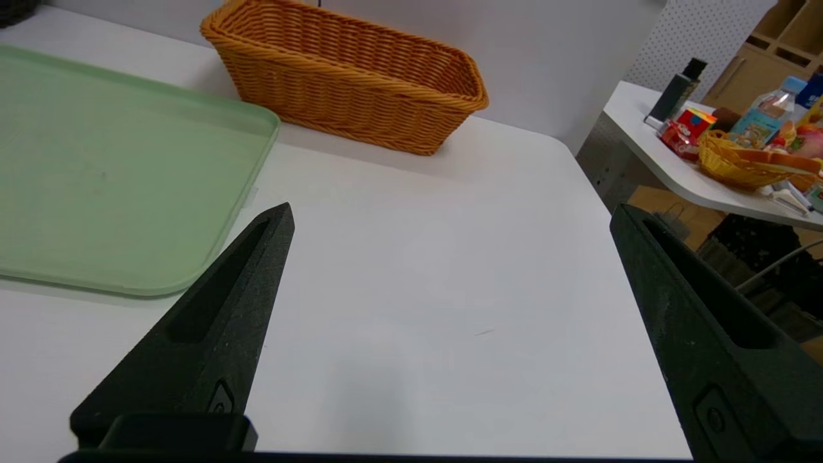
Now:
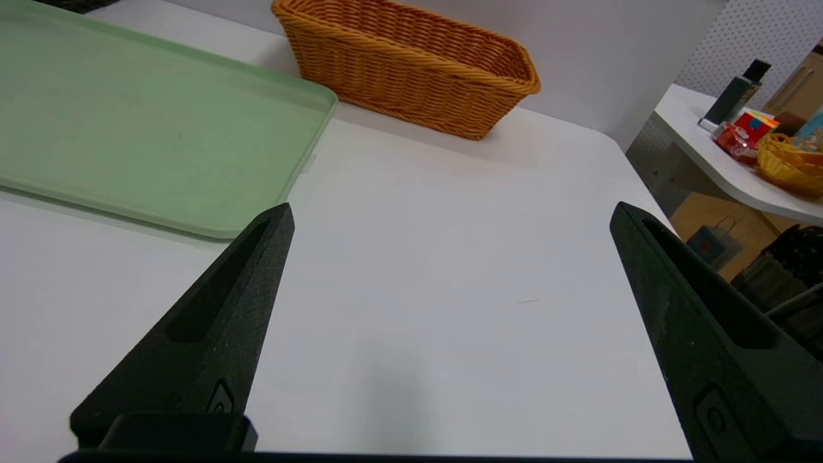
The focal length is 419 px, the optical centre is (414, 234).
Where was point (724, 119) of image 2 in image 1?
[668, 116]
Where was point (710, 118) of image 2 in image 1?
[655, 115]
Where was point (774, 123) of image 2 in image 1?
[712, 119]
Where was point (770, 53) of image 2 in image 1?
[706, 48]
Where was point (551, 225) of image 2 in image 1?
[505, 243]
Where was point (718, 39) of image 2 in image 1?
[659, 35]
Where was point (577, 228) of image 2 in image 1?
[531, 244]
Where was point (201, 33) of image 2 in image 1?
[128, 52]
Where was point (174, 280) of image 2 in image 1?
[99, 349]
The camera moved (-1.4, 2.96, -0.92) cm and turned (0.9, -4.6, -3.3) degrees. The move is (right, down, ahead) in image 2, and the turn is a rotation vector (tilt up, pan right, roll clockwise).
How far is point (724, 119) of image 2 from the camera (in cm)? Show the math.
Match in image 1: (668, 116)
Lens distortion: small
With the camera's turn undone = (668, 116) rotated by (-0.9, 4.6, 3.3) degrees = (722, 133)
Parallax in y = 133 - 119 = 14 px
Pixels from centre = 133 - 234 = -101 px
Depth = (focal length × move down - pixels from centre × move ahead) / parallax = (419 × 2.96 - (-101) × (-0.92)) / 14 = (1240.24 - 92.92) / 14 = 1147.32 / 14 = 82.0 cm
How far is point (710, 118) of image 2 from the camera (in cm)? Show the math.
Match in image 1: (655, 115)
Lens distortion: small
With the camera's turn undone = (655, 115) rotated by (-0.9, 4.6, 3.3) degrees = (708, 132)
Parallax in y = 132 - 118 = 14 px
Pixels from centre = 132 - 234 = -102 px
Depth = (focal length × move down - pixels from centre × move ahead) / parallax = (419 × 2.96 - (-102) × (-0.92)) / 14 = (1240.24 - 93.84) / 14 = 1146.4 / 14 = 81.9 cm
